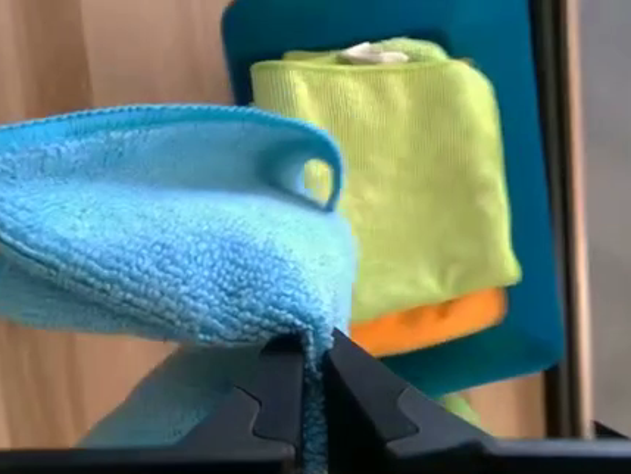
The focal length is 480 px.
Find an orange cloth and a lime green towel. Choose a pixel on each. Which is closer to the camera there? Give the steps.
Orange cloth: at (415, 329), depth ≈ 31.4 cm
Lime green towel: at (409, 112), depth ≈ 26.5 cm
Depths: 26.5 < 31.4
Closer to the camera: lime green towel
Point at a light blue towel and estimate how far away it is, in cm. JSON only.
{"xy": [164, 236], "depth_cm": 10.4}
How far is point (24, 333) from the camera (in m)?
0.326
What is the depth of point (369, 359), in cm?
8.6
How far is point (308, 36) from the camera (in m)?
0.289
